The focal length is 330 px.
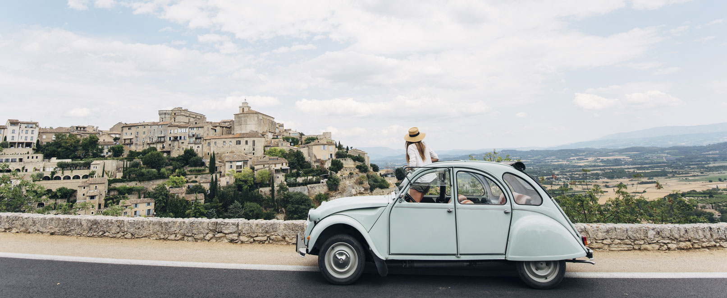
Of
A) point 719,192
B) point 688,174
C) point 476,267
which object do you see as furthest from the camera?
point 688,174

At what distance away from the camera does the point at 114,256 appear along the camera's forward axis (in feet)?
18.5

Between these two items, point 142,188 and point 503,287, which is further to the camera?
point 142,188

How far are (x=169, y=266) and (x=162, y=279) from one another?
24.2 inches

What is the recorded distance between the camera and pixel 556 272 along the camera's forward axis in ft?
13.8

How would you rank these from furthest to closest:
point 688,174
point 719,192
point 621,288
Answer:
point 688,174, point 719,192, point 621,288

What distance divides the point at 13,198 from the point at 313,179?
207 ft

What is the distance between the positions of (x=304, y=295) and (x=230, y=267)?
66.0 inches

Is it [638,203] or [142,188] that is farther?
[142,188]

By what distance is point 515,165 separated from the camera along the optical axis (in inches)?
183

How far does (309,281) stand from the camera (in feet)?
14.6

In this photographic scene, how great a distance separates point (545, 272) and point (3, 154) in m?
114

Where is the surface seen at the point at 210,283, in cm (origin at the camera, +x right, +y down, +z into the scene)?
(-203, 178, 432)

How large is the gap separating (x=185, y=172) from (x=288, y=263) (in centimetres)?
8378

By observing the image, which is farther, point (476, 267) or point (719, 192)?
point (719, 192)

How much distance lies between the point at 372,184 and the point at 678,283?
75741mm

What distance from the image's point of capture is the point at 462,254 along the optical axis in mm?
4191

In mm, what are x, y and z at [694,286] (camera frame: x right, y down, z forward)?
(4249, 1766, 4172)

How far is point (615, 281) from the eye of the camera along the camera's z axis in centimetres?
437

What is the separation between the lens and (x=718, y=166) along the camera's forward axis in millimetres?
54000

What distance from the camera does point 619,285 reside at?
426 centimetres

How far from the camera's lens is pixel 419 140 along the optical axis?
233 inches

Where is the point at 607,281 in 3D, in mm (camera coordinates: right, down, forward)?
(3286, 1782, 4383)
